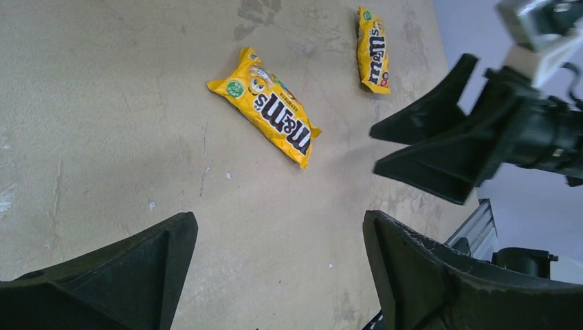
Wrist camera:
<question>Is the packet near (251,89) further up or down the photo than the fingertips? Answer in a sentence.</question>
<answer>In the photo, the packet near (251,89) appears further up.</answer>
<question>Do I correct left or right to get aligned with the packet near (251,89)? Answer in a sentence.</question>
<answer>To line up with the packet near (251,89), the gripper must shift left.</answer>
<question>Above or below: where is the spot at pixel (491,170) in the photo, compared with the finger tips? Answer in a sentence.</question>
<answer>The spot at pixel (491,170) appears above the finger tips in the photo.</answer>
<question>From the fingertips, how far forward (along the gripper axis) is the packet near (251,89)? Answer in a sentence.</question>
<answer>Only counting the approach direction, the packet near (251,89) is forward of the fingertip plane by 6.3 in.</answer>
